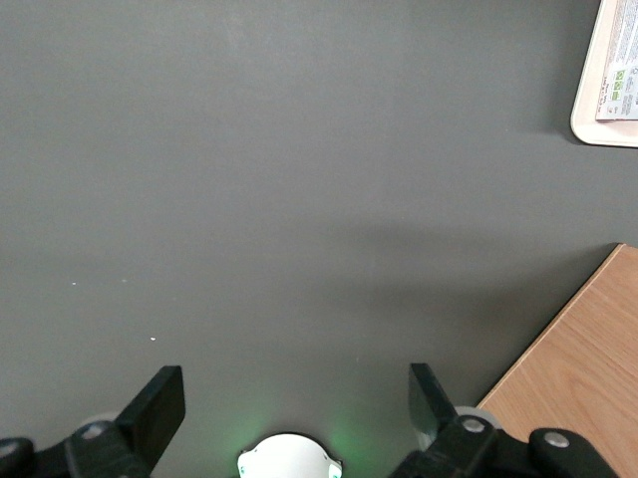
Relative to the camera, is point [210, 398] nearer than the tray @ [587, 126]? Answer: No.
